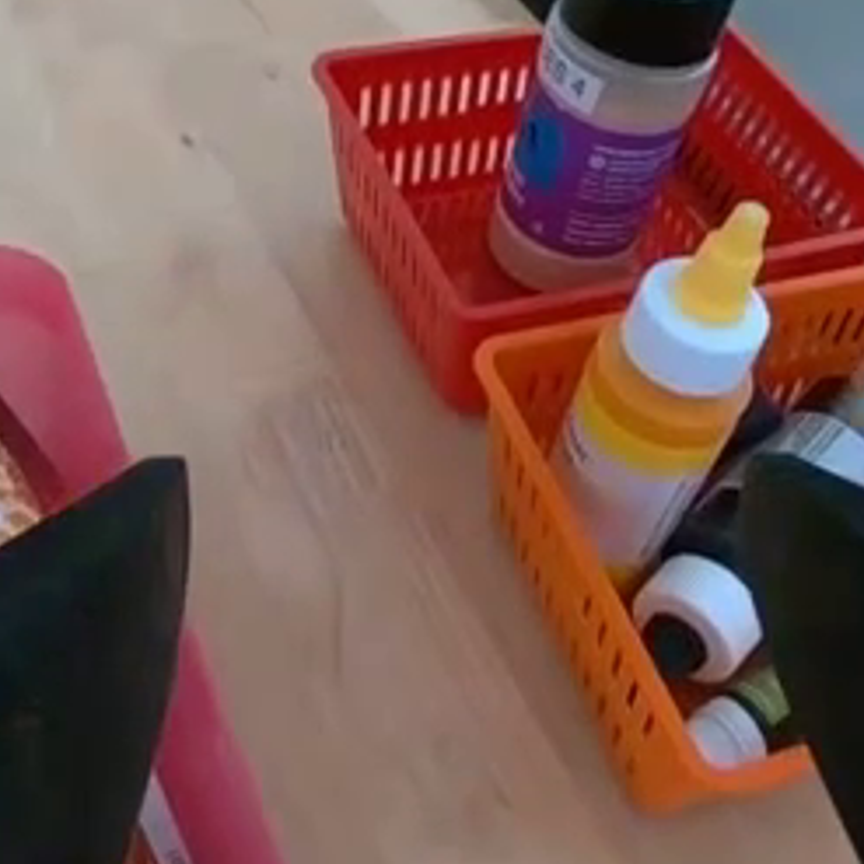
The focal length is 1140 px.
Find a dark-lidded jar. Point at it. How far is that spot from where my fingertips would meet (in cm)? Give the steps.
Where the fingertips would meet: at (461, 501), depth ≈ 10.9 cm
Dark-lidded jar: at (603, 99), depth ≈ 30.5 cm
Ahead = object depth - fingertip depth = 30.5 - 10.9 = 19.6 cm
Right of the fingertips ≈ 5.7 cm
Down from the fingertips ≈ -7.5 cm
Distance = sqrt(ahead^2 + right^2 + down^2) = sqrt(19.6^2 + 5.7^2 + (-7.5)^2) = 21.7 cm
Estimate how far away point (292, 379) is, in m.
0.329
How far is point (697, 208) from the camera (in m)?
0.399
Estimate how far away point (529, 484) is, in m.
0.256
